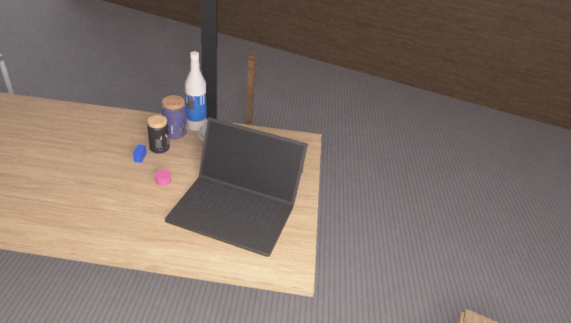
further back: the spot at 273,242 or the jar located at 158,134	The jar located at 158,134.
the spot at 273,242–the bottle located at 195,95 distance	0.65 metres.
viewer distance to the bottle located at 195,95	1.58 metres.
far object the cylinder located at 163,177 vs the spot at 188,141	The spot at 188,141.
